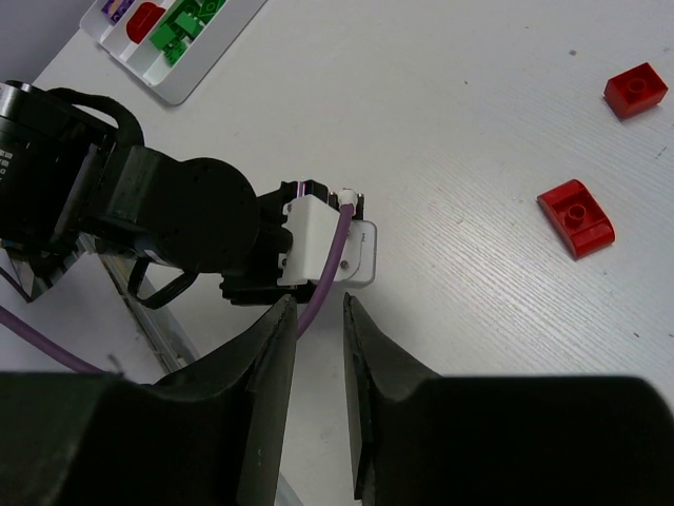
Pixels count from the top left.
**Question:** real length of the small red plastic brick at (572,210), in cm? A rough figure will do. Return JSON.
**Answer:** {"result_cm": 6}

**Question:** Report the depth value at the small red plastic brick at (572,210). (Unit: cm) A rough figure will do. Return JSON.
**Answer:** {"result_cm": 34}

